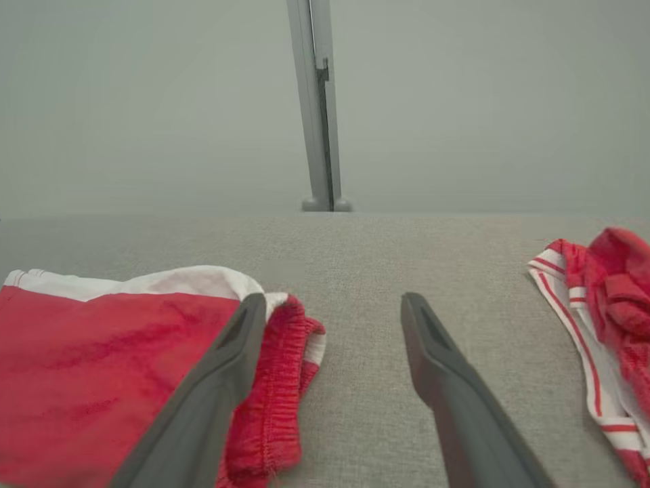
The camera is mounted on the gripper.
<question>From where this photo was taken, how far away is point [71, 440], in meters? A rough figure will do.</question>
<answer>Around 0.16m.</answer>
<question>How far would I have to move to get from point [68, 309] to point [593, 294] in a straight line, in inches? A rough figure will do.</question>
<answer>Around 15in.</answer>
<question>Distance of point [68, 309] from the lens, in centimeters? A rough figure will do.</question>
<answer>Around 26cm.</answer>
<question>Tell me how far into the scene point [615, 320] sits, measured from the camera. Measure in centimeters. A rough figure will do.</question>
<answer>Around 18cm.</answer>
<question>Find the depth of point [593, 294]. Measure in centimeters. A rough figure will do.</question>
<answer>Around 21cm.</answer>
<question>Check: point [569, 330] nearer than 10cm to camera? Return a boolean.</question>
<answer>False</answer>
